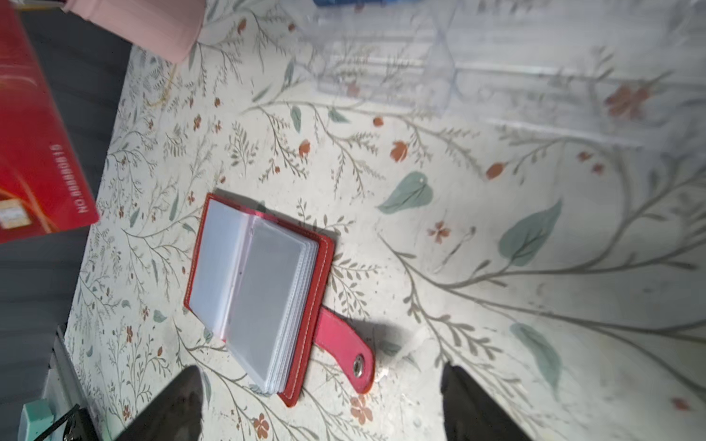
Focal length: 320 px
The spot at pixel (344, 82) closer than the spot at pixel (457, 325)? True or false? Answer: False.
What's the camera depth reading for the spot at pixel (74, 64)? A rough figure will do. Answer: Approximately 47cm.
Depth reading at the spot at pixel (384, 276)? A rough figure will do. Answer: Approximately 18cm.
Along the viewing direction, how far away is the spot at pixel (580, 64)? A rough figure will do. Answer: Approximately 14cm.
Depth order question: does the spot at pixel (288, 408) come after the spot at pixel (180, 69) going away from the camera? True or false? Answer: False.
